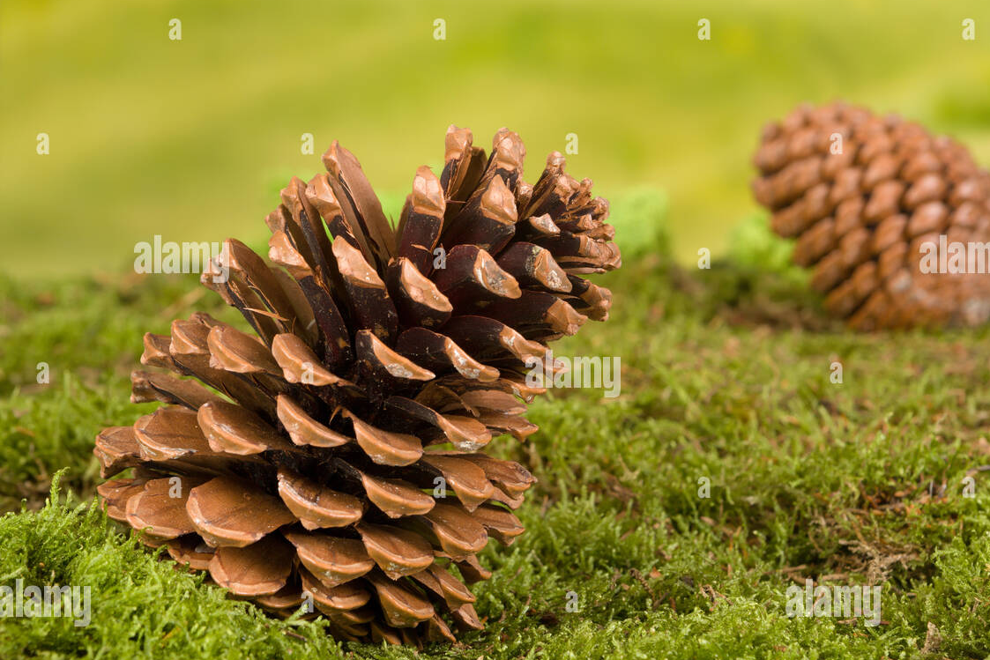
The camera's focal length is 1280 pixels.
Verify: the small pine cone at pixel column 366, row 393 has smaller depth from the camera than pixel column 652, row 420.
a. Yes b. No
Answer: a.
What is the depth separation between pixel column 176, row 635 and pixel column 671, row 403, the farther of the two?
a. 10 centimetres b. 18 centimetres c. 33 centimetres
Answer: a.
Work out how far pixel column 652, row 420 is from the small pine cone at pixel column 366, row 393.
a. 9 centimetres b. 5 centimetres
Answer: a.
Checking: how far is pixel column 225, row 521 from my camera right now?
a. 21 centimetres b. 14 centimetres
Answer: a.
